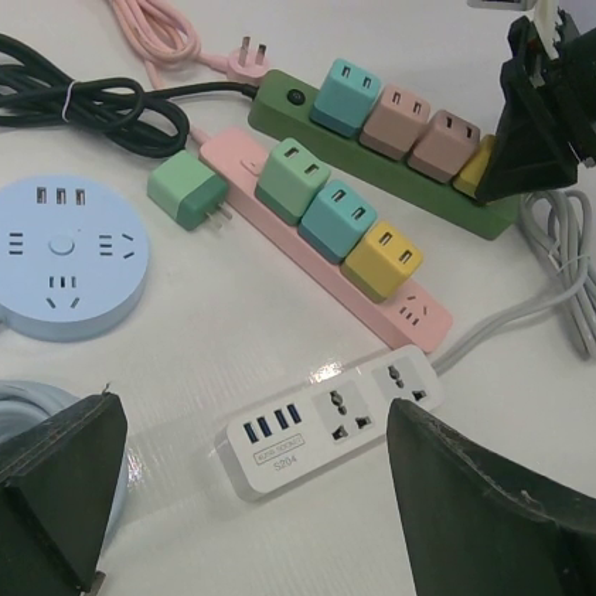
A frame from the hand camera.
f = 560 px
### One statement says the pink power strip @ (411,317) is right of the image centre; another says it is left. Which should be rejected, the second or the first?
the second

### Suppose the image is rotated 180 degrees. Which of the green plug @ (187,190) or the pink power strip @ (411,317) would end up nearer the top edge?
the pink power strip

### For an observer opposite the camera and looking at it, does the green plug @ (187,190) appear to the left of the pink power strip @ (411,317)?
no

